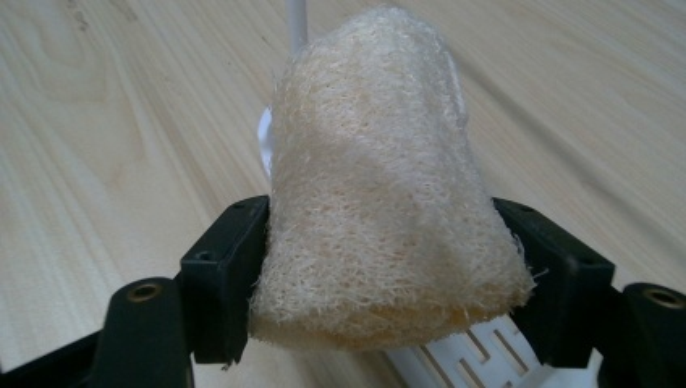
how far between the cream loofah sponge @ x=381, y=185 and point x=215, y=214
In cm, please.

10.8 centimetres

how far between point x=408, y=262 and point x=178, y=222
In cm, please.

12.3 centimetres

how far between point x=293, y=235 and point x=42, y=160
In cm, please.

16.3 centimetres

how far between point x=643, y=112 and point x=248, y=296
In cm, please.

23.0 centimetres

